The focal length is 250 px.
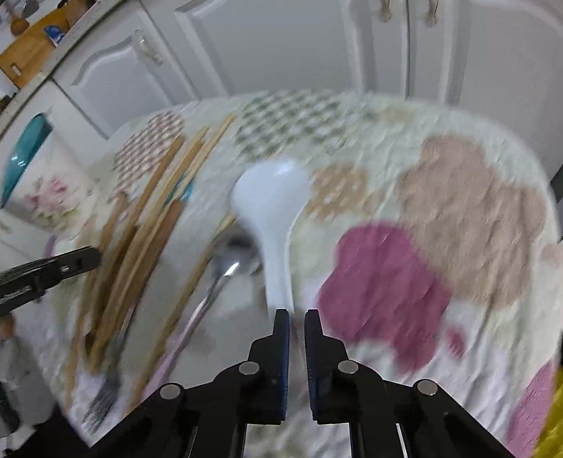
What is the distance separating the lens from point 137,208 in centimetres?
21.6

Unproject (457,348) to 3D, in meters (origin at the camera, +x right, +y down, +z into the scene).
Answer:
(0.091, 0.059, 0.097)

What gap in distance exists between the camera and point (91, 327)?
0.170 metres

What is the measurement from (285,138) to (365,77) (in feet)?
1.022

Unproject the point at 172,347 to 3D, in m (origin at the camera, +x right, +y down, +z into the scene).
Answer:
(-0.073, 0.076, 0.142)

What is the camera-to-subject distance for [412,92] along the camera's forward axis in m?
0.377

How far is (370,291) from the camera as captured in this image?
0.127 metres

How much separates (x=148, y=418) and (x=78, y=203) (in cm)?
28.6

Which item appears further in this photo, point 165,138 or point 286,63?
point 286,63

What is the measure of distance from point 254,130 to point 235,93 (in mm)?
351

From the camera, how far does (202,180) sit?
0.672ft

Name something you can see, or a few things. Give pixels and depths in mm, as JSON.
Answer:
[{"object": "white spoon", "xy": [272, 208], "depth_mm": 168}, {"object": "metal spoon", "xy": [214, 278], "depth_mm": 157}]

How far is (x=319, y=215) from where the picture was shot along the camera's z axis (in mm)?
158

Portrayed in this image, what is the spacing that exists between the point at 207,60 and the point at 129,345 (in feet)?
1.647

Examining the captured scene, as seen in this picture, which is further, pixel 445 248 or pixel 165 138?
pixel 165 138

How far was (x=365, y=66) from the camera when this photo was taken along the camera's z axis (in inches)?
14.32

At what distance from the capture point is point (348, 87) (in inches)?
16.47

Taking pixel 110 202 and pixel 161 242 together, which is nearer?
pixel 161 242
